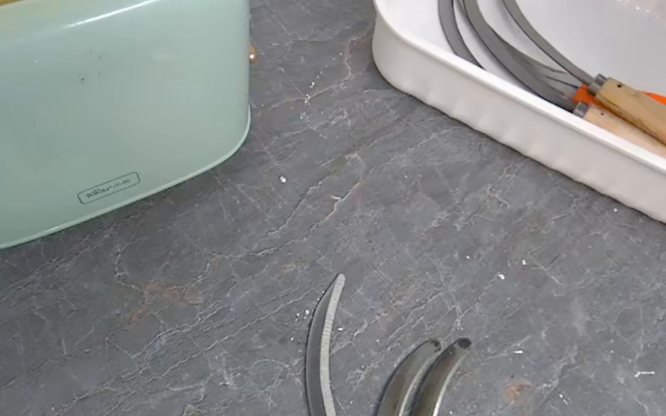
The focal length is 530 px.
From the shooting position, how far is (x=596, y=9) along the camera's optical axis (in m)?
0.54

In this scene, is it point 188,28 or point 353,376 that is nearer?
point 188,28

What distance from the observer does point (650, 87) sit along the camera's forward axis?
502 millimetres

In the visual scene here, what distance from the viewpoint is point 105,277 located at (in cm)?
35.1

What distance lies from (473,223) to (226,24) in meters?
0.23

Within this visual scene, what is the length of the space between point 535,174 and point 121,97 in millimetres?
324

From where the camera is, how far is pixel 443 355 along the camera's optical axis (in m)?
0.36

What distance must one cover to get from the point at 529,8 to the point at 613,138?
0.20 meters

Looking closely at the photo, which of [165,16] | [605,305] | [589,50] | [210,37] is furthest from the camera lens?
[589,50]

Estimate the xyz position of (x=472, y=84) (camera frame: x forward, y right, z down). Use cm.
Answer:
(39.6, 10.1, -8.4)

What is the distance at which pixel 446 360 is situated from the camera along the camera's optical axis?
36.2cm

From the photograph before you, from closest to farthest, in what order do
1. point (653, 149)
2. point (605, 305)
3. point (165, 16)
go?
point (165, 16) < point (605, 305) < point (653, 149)

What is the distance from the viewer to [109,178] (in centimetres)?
32.8

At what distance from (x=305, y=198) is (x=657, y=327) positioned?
0.28 metres

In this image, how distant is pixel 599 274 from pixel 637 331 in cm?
4.6

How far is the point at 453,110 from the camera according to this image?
1.427ft

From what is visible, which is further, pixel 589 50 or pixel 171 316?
pixel 589 50

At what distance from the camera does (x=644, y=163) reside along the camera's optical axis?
37.5 centimetres

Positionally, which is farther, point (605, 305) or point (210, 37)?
point (605, 305)

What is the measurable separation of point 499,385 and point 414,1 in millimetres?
323

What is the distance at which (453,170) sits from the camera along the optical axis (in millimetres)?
433

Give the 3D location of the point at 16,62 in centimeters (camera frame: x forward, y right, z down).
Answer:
(23.5, -14.3, -6.1)

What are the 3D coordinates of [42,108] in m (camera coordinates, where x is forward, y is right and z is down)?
(0.258, -0.145, -0.046)
